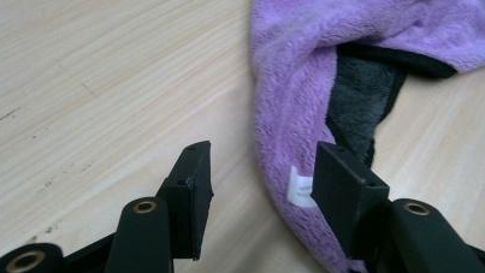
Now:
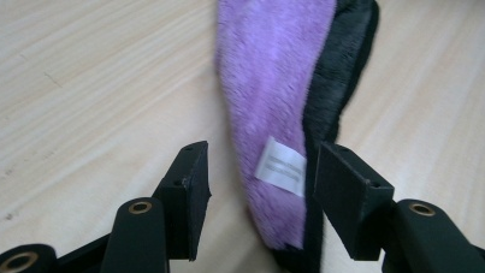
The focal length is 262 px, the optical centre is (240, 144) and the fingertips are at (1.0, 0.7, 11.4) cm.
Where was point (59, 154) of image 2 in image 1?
[96, 166]
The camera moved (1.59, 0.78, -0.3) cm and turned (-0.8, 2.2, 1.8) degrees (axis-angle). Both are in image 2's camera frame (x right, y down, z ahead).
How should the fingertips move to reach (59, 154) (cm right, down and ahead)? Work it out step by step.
In image 1: (96, 166)
Lens distortion: small
With the camera's turn undone = (96, 166) rotated by (0.8, -2.2, -1.8) degrees = (84, 168)
Parallax in x = 84 − 59 = 25 px
Pixels from centre = 84 − 240 = -156 px
Depth = (focal length × move right − pixels from centre × move ahead) / parallax = (262 × 1.59 − (-156) × (-0.3)) / 25 = (416.58 − 46.8) / 25 = 369.78 / 25 = 14.8 cm
Right of the camera = (x − centre x) × depth / focal length = (59 − 240) × 14.8 / 262 = -10.2 cm
Down from the camera = (y − centre y) × depth / focal length = (154 − 144) × 14.8 / 262 = 0.6 cm
Offset = (right, down, depth) − fingertips = (-10.2, 0.6, 14.8) − (1.0, 0.7, 11.4) = (-11.2, -0.1, 3.4) cm
Between the fingers? no
